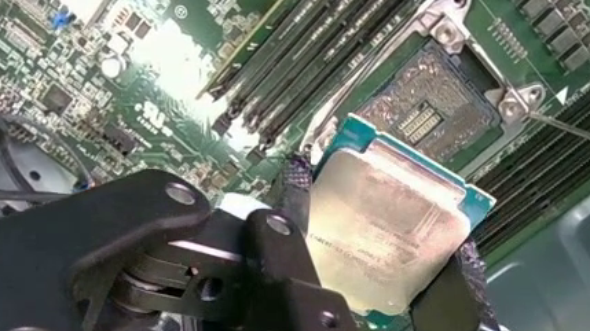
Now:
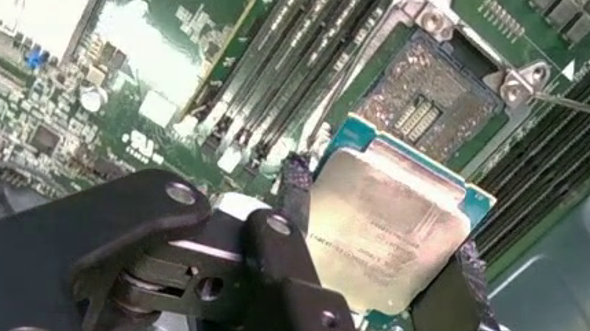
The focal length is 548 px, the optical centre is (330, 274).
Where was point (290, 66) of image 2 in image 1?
[308, 58]
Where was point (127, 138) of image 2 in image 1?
[139, 107]
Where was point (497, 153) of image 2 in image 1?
[488, 163]
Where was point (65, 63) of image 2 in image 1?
[89, 28]
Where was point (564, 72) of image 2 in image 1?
[557, 96]
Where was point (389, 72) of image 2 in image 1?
[400, 76]
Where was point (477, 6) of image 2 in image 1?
[488, 25]
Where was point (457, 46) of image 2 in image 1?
[464, 59]
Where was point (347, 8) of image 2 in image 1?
[368, 11]
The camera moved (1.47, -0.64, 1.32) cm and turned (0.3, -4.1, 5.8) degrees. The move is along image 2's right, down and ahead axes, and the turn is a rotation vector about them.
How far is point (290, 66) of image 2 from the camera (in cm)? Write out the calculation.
In image 1: (308, 58)
Lens distortion: small
Without the rotation = (308, 58) rotated by (-0.3, 4.1, -5.8) degrees = (326, 63)
Shift in x = 326 - 290 = 36 px
Pixels from centre = 326 - 330 = -4 px
Depth = (focal length · move right - pixels from centre · move ahead) / shift = (548 · 1.47 - (-4) · 1.32) / 36 = (805.56 - (-5.28)) / 36 = 810.84 / 36 = 22.5 cm
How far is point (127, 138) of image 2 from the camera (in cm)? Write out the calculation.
In image 1: (139, 107)
Lens distortion: small
Without the rotation = (139, 107) rotated by (-0.3, 4.1, -5.8) degrees = (167, 132)
Shift in x = 167 - 127 = 40 px
Pixels from centre = 167 - 330 = -163 px
Depth = (focal length · move right - pixels from centre · move ahead) / shift = (548 · 1.47 - (-163) · 1.32) / 40 = (805.56 - (-215.16)) / 40 = 1020.72 / 40 = 25.5 cm
